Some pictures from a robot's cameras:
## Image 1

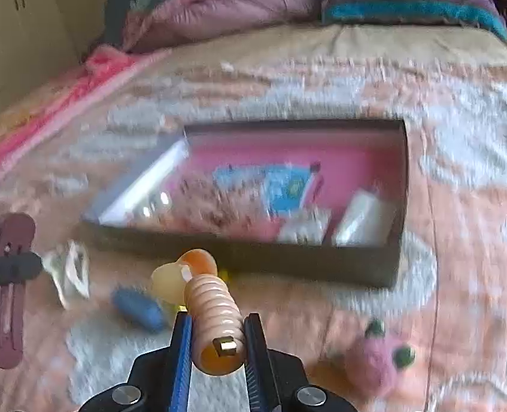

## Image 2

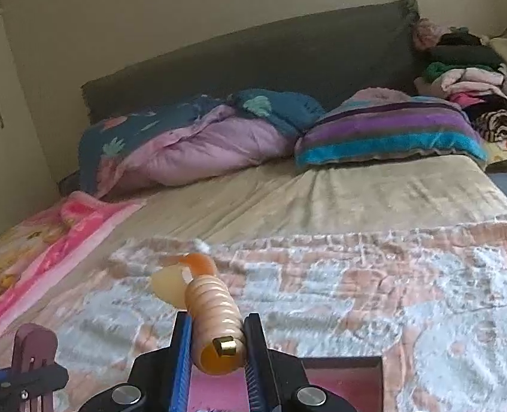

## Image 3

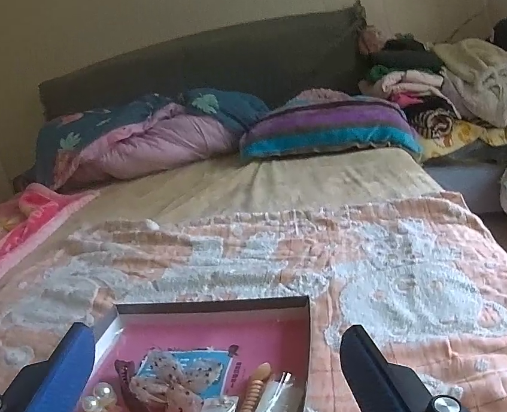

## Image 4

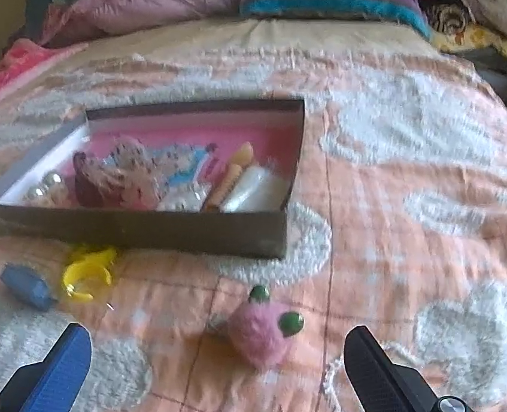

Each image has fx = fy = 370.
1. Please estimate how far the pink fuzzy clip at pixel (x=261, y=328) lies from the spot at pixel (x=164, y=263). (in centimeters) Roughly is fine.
11 cm
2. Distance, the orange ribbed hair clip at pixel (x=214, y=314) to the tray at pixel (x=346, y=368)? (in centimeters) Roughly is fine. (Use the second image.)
33 cm
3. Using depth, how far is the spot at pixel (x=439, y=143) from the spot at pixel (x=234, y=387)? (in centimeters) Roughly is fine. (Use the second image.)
97 cm
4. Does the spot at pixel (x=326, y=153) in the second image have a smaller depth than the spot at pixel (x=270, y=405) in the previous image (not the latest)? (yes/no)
No
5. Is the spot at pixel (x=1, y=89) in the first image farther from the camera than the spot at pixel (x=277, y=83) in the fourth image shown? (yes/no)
Yes
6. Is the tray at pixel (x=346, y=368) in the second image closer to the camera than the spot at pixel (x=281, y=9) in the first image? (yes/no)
Yes
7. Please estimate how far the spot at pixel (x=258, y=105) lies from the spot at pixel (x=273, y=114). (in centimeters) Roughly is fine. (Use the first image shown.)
5 cm
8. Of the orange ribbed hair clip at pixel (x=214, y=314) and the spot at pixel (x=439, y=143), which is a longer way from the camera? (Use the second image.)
The spot at pixel (x=439, y=143)
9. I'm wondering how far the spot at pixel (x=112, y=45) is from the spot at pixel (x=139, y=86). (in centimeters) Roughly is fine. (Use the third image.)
45 cm
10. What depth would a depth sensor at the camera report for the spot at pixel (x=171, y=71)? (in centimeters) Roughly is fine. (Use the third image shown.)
210 cm
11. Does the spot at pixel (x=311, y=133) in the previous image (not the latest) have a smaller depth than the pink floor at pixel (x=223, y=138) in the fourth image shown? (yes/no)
No
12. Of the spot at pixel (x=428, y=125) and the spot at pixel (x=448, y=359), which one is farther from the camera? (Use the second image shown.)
The spot at pixel (x=428, y=125)
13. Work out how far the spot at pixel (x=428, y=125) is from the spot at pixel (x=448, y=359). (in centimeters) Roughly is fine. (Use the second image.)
87 cm
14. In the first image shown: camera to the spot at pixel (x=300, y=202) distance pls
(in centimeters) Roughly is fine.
35 cm
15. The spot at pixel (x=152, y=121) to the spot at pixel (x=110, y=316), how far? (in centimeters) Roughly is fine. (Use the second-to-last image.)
111 cm
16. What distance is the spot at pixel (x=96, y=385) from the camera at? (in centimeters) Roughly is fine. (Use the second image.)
46 cm
